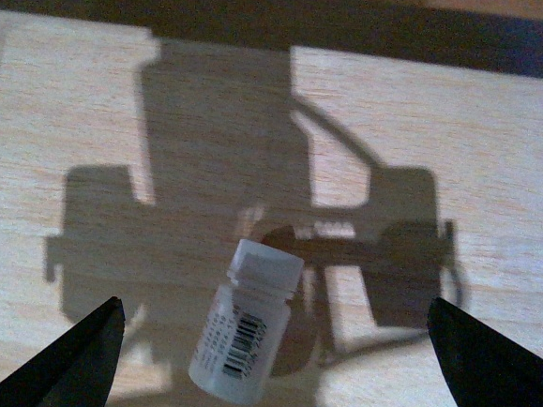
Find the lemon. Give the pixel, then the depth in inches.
I don't see a lemon.
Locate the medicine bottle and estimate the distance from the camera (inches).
column 246, row 327, 4.9 in
